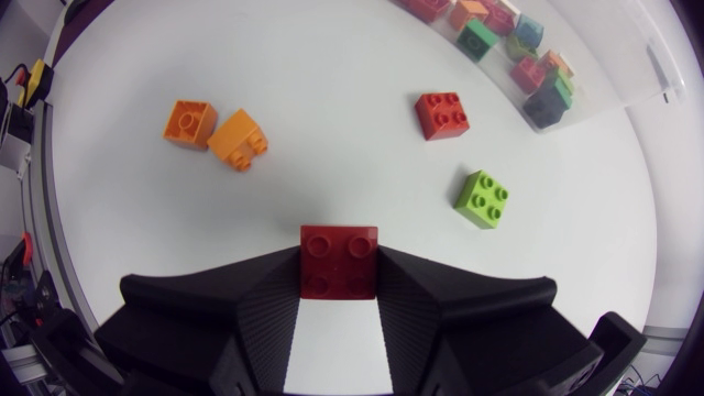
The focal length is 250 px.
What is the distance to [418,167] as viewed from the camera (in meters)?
0.177

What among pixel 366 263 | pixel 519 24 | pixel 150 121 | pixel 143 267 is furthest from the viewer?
pixel 150 121

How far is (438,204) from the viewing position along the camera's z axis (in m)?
0.172

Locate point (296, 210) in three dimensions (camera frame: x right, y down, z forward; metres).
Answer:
(-0.030, 0.017, 0.165)

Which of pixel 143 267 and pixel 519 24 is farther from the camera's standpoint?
pixel 143 267

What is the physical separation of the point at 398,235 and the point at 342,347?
0.291ft

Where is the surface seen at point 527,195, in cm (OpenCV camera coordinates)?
(16.6, 0.9, 18.0)

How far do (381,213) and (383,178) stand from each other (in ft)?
0.081

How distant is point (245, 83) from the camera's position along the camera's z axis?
182 millimetres

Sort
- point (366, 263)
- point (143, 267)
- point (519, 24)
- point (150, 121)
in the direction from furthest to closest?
point (150, 121) > point (143, 267) > point (519, 24) > point (366, 263)

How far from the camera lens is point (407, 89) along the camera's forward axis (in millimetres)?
190

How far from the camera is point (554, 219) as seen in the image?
6.98 inches

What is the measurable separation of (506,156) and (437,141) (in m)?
0.071

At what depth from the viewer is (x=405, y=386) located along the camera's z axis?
5.4 centimetres

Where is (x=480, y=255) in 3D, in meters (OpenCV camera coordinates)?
(0.106, 0.054, 0.167)

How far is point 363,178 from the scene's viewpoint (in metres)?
0.172

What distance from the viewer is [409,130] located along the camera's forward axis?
7.17 inches

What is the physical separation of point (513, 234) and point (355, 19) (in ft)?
0.795

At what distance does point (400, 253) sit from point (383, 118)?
0.123 metres

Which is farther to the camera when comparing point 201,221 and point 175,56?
point 175,56

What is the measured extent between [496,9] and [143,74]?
0.333m

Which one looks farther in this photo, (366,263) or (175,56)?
(175,56)

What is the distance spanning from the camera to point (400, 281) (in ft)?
0.213
